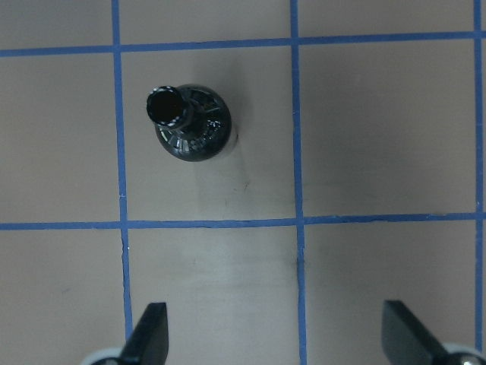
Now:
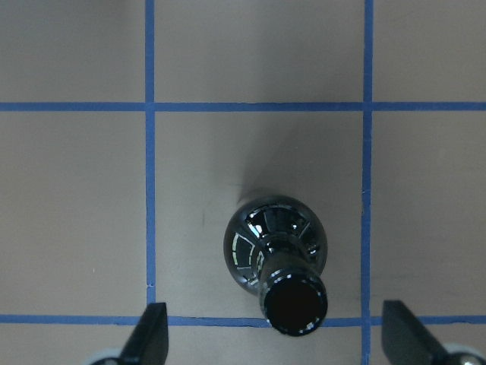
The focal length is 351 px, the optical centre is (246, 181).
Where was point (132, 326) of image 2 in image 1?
[108, 230]
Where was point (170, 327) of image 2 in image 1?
[138, 230]
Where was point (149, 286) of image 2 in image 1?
[121, 196]
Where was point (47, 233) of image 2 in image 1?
[38, 155]
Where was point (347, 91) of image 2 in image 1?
[277, 29]
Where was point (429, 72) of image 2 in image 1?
[345, 10]
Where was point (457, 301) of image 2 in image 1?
[376, 202]
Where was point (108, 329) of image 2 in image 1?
[90, 233]
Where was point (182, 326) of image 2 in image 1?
[149, 229]
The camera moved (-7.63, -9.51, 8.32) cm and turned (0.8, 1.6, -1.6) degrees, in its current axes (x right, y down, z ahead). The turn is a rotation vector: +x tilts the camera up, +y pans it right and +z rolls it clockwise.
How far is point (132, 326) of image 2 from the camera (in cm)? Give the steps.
Match in image 1: (108, 230)
Lens distortion: small
With the camera's turn undone = (108, 230) rotated by (-0.8, -1.6, 1.6) degrees = (95, 232)
Shift in y = 232 − 326 = -94 px
Pixels from centre = 232 − 181 = 51 px
Depth = (focal length × move down − pixels from centre × move ahead) ÷ shift = (351 × (-9.51) − 51 × 8.32) ÷ (-94) = (-3338.01 − 424.32) ÷ (-94) = -3762.33 ÷ (-94) = 40.0 cm
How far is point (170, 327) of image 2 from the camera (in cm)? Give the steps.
Match in image 1: (138, 230)
Lens distortion: small
With the camera's turn undone = (138, 230) rotated by (-0.8, -1.6, 1.6) degrees = (126, 232)
Shift in y = 232 − 327 = -95 px
Pixels from centre = 232 − 181 = 51 px
Depth = (focal length × move down − pixels from centre × move ahead) ÷ shift = (351 × (-9.51) − 51 × 8.32) ÷ (-95) = (-3338.01 − 424.32) ÷ (-95) = -3762.33 ÷ (-95) = 39.6 cm
